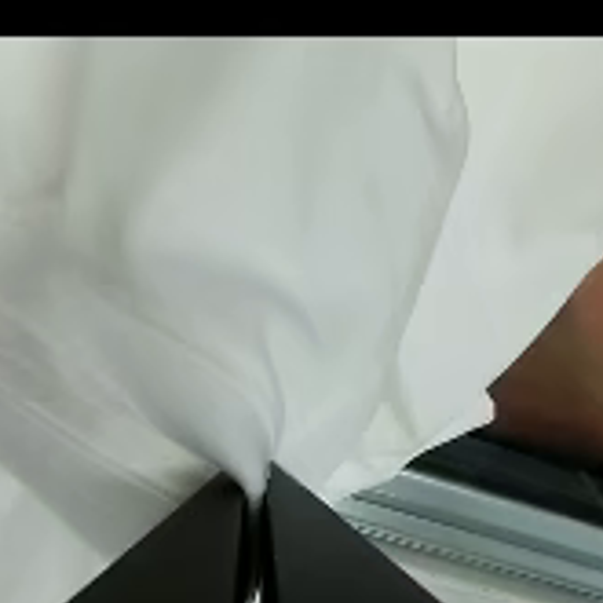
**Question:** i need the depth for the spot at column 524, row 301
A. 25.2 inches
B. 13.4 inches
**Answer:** B

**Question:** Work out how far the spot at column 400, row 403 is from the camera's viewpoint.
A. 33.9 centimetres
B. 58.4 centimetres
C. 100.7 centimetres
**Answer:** A

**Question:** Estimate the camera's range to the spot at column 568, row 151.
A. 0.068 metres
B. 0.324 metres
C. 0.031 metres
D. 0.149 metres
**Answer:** B

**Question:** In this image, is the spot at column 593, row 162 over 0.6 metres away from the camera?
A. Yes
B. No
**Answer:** B

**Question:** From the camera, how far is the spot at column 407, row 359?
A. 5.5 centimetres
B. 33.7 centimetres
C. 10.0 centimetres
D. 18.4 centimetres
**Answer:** B

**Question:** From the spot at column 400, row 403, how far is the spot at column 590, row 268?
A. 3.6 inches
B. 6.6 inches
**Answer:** A

